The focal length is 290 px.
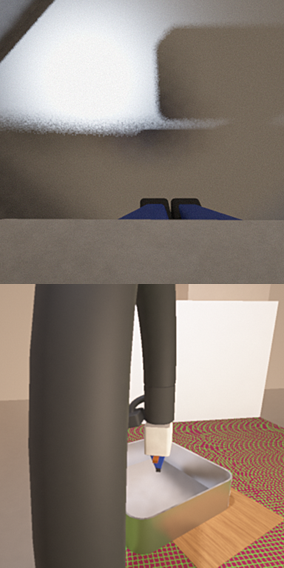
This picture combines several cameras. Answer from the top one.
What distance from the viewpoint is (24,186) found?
0.606 ft

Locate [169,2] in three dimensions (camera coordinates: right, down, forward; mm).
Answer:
(15, -78, 163)

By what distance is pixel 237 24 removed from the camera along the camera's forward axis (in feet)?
0.542

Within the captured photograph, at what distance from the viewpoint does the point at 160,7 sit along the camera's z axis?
16.3 centimetres

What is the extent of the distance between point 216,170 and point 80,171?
0.283 ft

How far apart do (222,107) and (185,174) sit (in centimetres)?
4.7

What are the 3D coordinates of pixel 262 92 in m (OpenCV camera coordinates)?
(0.071, -0.029, 0.173)

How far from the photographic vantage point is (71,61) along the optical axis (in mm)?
169

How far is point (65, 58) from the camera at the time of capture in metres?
0.168

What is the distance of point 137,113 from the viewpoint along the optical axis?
175mm

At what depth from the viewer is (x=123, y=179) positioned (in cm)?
18.4

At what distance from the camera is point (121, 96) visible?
173 mm

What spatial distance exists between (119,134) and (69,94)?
38 mm

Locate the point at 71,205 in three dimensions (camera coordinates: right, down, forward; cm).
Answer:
(-4.7, 4.2, 18.7)

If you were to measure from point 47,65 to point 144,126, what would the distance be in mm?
68

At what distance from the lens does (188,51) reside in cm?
16.8
